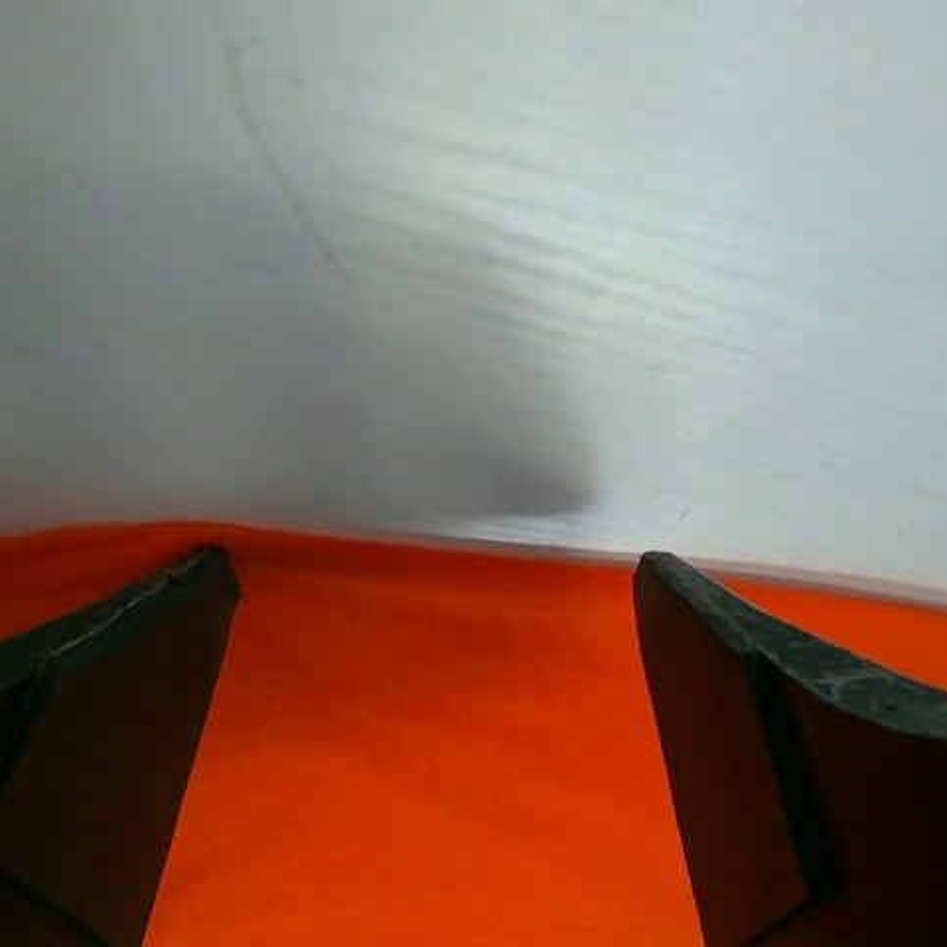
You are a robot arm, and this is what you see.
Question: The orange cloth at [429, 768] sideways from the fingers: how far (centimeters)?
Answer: left 0.1 centimetres

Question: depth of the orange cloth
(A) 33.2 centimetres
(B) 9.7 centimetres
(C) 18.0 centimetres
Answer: C

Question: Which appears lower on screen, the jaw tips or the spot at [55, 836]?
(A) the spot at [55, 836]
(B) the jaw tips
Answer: A

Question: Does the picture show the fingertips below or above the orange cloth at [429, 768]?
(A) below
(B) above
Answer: B

